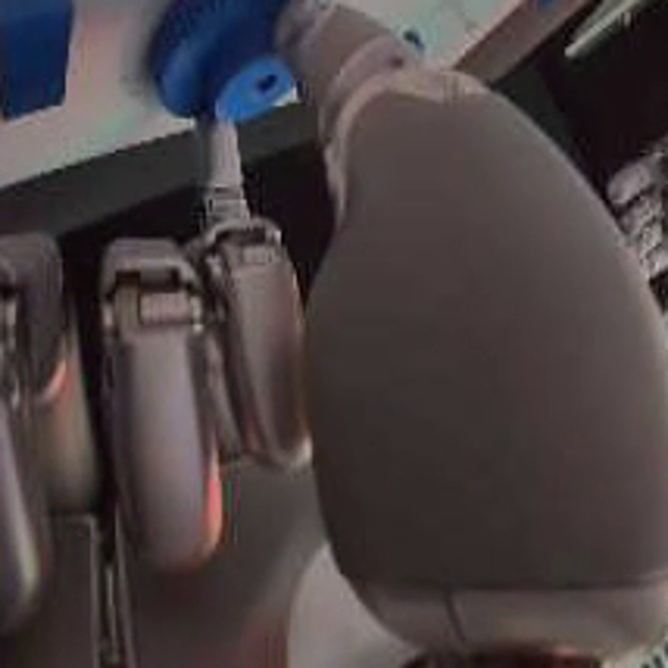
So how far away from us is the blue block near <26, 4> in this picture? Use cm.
4.2 centimetres

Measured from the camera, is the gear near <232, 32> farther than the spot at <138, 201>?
no

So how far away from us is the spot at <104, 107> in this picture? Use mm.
113 millimetres

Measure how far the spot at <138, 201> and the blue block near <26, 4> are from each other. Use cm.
19.7 centimetres

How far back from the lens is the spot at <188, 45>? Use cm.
10.1 centimetres

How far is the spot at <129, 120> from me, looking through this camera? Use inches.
5.0 inches

